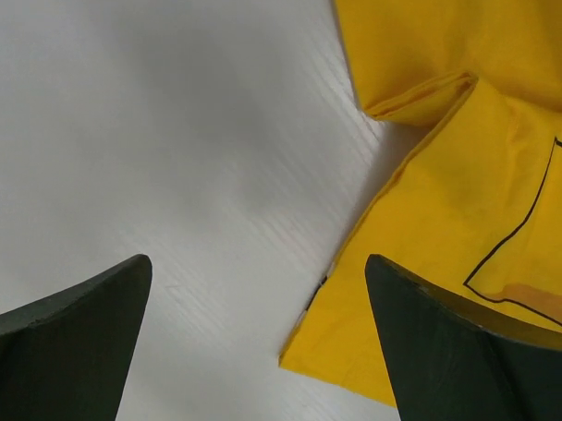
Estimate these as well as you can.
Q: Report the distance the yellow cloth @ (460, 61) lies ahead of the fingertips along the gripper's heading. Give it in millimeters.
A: About 80 millimeters, forward only.
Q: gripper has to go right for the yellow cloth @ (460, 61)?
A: yes
